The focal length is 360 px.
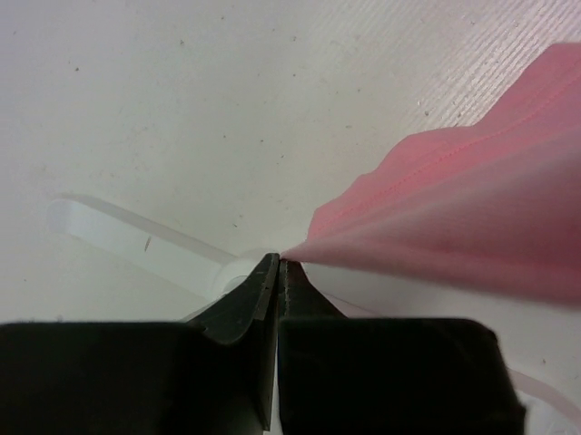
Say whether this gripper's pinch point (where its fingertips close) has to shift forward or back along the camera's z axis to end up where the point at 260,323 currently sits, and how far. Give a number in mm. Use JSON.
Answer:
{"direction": "back", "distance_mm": 71}

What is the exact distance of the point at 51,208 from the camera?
0.30 m

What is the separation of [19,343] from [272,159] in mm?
202

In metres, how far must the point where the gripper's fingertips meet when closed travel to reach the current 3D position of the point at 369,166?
0.09

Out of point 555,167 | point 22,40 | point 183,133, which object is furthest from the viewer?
point 22,40

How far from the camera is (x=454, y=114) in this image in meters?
0.19

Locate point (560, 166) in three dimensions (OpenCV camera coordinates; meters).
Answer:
(0.129, -0.023, 0.166)

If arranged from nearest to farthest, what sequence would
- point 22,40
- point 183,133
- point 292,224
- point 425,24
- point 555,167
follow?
point 555,167 < point 425,24 < point 292,224 < point 183,133 < point 22,40

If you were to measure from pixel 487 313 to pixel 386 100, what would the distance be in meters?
0.13

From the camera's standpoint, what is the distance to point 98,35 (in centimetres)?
26.9

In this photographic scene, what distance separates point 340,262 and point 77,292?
0.791ft

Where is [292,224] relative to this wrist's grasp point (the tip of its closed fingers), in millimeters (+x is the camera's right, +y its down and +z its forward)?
(8, -11, 79)

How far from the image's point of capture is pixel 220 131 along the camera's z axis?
0.788 ft

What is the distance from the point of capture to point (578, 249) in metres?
0.17

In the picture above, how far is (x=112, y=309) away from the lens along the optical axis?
29.8 centimetres

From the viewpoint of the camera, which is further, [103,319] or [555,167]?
[103,319]

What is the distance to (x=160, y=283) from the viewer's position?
27.5 centimetres

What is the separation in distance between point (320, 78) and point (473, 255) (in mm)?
133

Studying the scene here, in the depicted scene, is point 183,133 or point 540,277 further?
point 183,133

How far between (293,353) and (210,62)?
9.47 inches

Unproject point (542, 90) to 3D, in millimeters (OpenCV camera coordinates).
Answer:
(124, -61, 172)

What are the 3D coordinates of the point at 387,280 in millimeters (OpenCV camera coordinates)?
(58, 38, 210)

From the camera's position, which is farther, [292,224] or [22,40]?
[22,40]

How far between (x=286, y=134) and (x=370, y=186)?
6.2 cm

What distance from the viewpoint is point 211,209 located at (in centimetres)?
25.0

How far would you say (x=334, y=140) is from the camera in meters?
0.21

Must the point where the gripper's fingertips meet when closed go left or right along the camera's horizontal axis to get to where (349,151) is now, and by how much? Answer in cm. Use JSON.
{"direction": "right", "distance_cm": 4.1}
